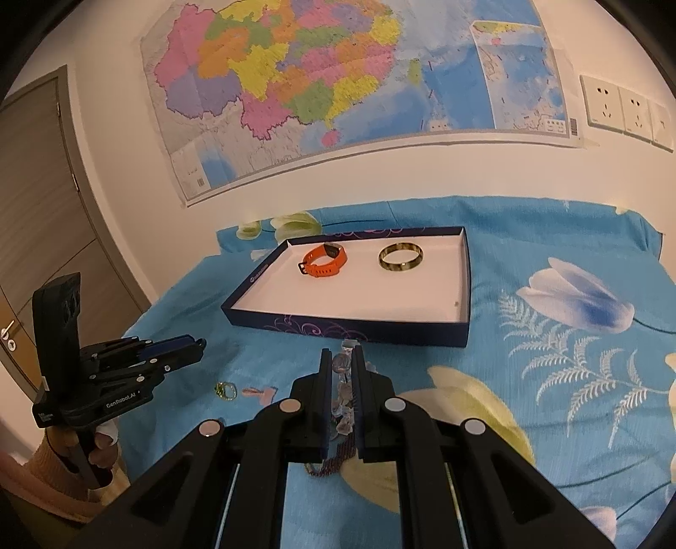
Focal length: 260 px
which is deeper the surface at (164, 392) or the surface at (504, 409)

The surface at (164, 392), I'd say.

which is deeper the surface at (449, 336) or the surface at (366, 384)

The surface at (449, 336), I'd say.

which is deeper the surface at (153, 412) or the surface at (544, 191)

The surface at (544, 191), I'd say.

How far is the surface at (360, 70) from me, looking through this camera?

It's roughly 11.7in from the lens.

